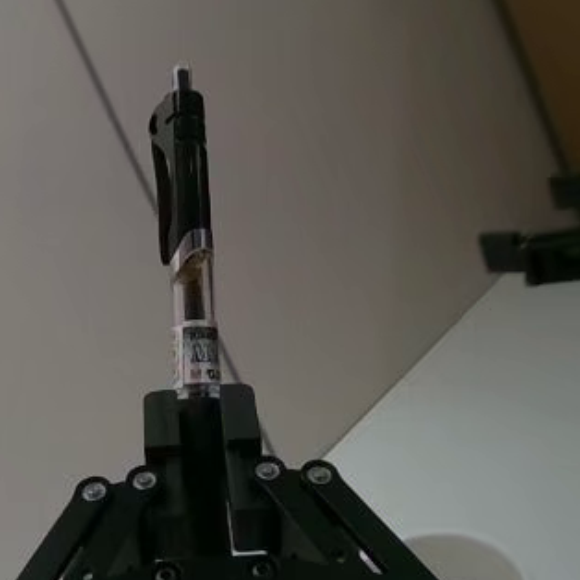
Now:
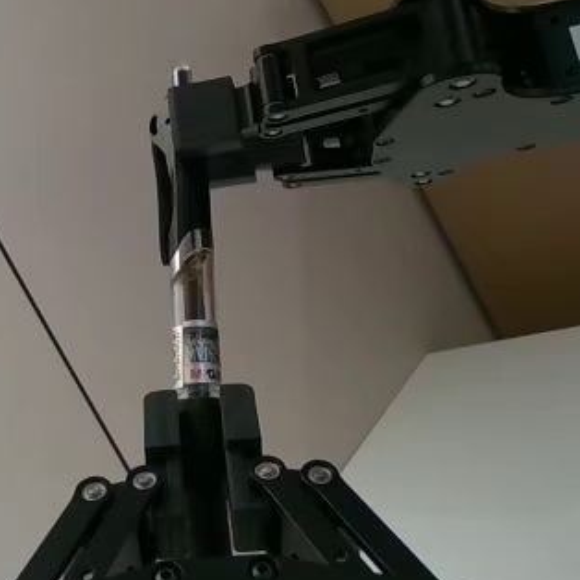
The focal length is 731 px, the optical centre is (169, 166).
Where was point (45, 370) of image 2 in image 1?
[142, 229]
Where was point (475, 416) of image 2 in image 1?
[563, 321]
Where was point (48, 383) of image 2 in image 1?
[145, 241]
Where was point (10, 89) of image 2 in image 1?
out of view
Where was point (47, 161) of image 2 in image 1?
[157, 26]
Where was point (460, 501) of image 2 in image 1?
[538, 398]
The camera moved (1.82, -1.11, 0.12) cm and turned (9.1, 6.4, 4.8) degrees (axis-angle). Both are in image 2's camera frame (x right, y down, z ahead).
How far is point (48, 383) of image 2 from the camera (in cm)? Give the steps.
In image 1: (145, 241)
Lens distortion: small
With the camera's turn undone = (145, 241) rotated by (-9.1, -6.4, -4.8) degrees = (72, 368)
Parallax in x = 72 − 48 = 24 px
Pixels from centre = 72 − 169 = -97 px
Depth = (focal length × move right − pixels from centre × move ahead) / parallax = (731 × 1.82 − (-97) × 0.12) / 24 = (1330.42 − (-11.64)) / 24 = 1342.06 / 24 = 55.9 cm
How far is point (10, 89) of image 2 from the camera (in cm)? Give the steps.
In image 1: out of view, so can't triangulate
Depth by eye ≈ 61.8 cm
